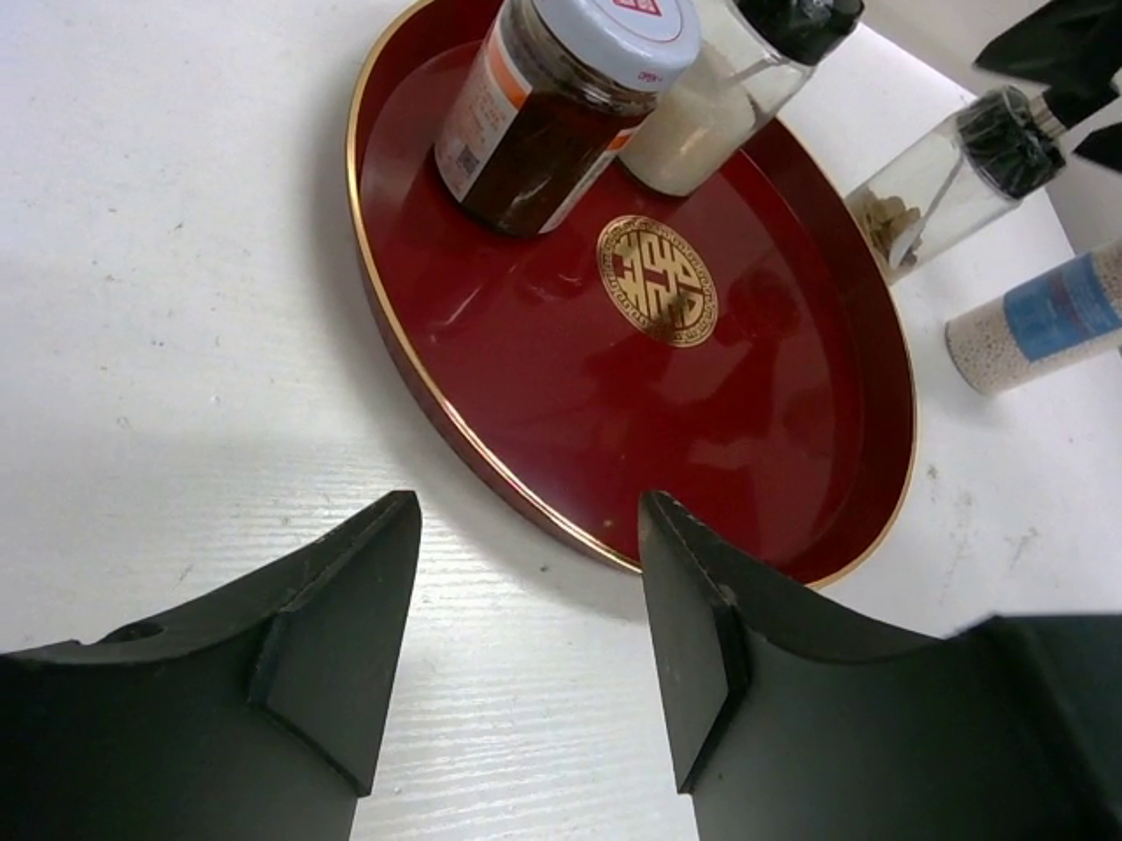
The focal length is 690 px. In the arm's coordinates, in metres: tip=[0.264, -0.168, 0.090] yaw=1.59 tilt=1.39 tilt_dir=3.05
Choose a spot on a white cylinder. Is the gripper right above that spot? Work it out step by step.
White cylinder: at (1038, 323)
Spot straight below the gripper: (403, 585)
Gap right in the image ~ 0.355 m
Gap up in the image ~ 0.187 m
Image right, in the arm's axes = (cos(yaw), sin(yaw)) = (cos(1.59), sin(1.59)) = (-0.019, 1.000)
Image up, in the arm's axes = (-sin(yaw), cos(yaw)) = (-1.000, -0.019)
Move = gap right * image right + gap up * image up = 0.355 * (-0.019, 1.000) + 0.187 * (-1.000, -0.019) = (-0.194, 0.351) m
Target = tip + move = (0.264, -0.168) + (-0.194, 0.351) = (0.070, 0.183) m
Distance to move = sqrt((-0.194)**2 + 0.351**2) = 0.401 m
Lined up (within 0.02 m)? 0.401 >= 0.02, so no
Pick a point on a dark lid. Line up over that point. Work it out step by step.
Dark lid: at (1008, 144)
Spot straight below the gripper: (403, 585)
Gap right in the image ~ 0.262 m
Gap up in the image ~ 0.236 m
Image right, in the arm's axes = (cos(yaw), sin(yaw)) = (cos(1.59), sin(1.59)) = (-0.019, 1.000)
Image up, in the arm's axes = (-sin(yaw), cos(yaw)) = (-1.000, -0.019)
Move = gap right * image right + gap up * image up = 0.262 * (-0.019, 1.000) + 0.236 * (-1.000, -0.019) = (-0.241, 0.258) m
Target = tip + move = (0.264, -0.168) + (-0.241, 0.258) = (0.023, 0.090) m
Distance to move = sqrt((-0.241)**2 + 0.258**2) = 0.353 m
Lined up before moving (within 0.02 m)? 0.353 >= 0.02, so no
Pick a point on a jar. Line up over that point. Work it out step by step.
Jar: at (554, 114)
Spot straight below the gripper: (403, 585)
Gap right in the image ~ 0.013 m
Gap up in the image ~ 0.141 m
Image right, in the arm's axes = (cos(yaw), sin(yaw)) = (cos(1.59), sin(1.59)) = (-0.019, 1.000)
Image up, in the arm's axes = (-sin(yaw), cos(yaw)) = (-1.000, -0.019)
Move = gap right * image right + gap up * image up = 0.013 * (-0.019, 1.000) + 0.141 * (-1.000, -0.019) = (-0.141, 0.010) m
Target = tip + move = (0.264, -0.168) + (-0.141, 0.010) = (0.123, -0.158) m
Distance to move = sqrt((-0.141)**2 + 0.010**2) = 0.141 m
Lined up before moving (within 0.02 m)? 0.141 >= 0.02, so no
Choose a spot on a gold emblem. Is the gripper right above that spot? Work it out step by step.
Gold emblem: at (656, 282)
Spot straight below the gripper: (403, 585)
Gap right in the image ~ 0.105 m
Gap up in the image ~ 0.152 m
Image right, in the arm's axes = (cos(yaw), sin(yaw)) = (cos(1.59), sin(1.59)) = (-0.019, 1.000)
Image up, in the arm's axes = (-sin(yaw), cos(yaw)) = (-1.000, -0.019)
Move = gap right * image right + gap up * image up = 0.105 * (-0.019, 1.000) + 0.152 * (-1.000, -0.019) = (-0.154, 0.102) m
Target = tip + move = (0.264, -0.168) + (-0.154, 0.102) = (0.110, -0.066) m
Distance to move = sqrt((-0.154)**2 + 0.102**2) = 0.185 m
Lined up (within 0.02 m)? 0.185 >= 0.02, so no
